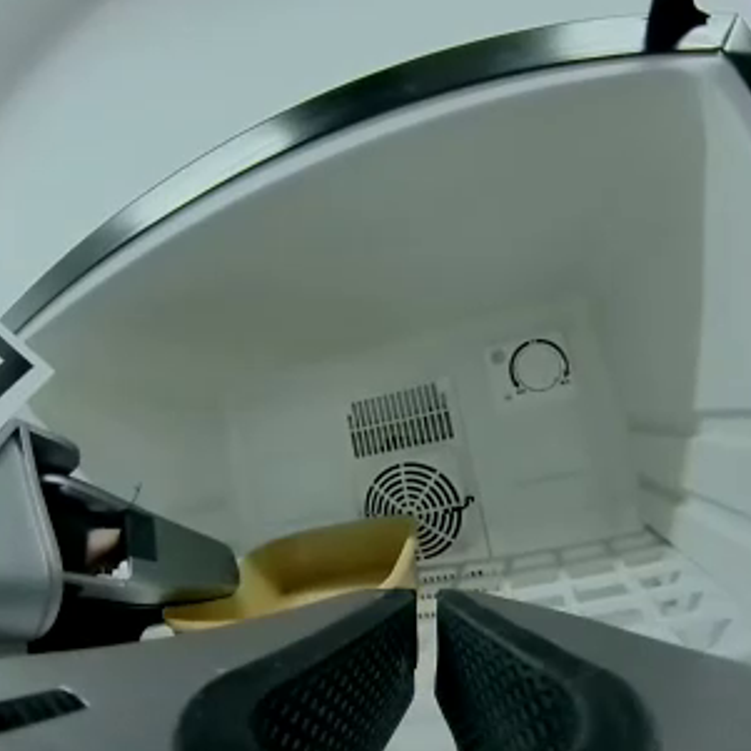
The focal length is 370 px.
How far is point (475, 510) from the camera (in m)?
0.303
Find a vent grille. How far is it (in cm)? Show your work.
Position in the image: (410, 417)
Opposite edges: (350, 431), (448, 409)
Size in pixels = √((448 - 350)² + (431 - 409)²) = 100 px
Physical size ≈ 9.0 cm
Depth = focal length · physical size / size in pixels = 370 · 9.0 / 100 = 33.3 cm
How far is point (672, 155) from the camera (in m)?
0.102
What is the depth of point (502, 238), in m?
0.167
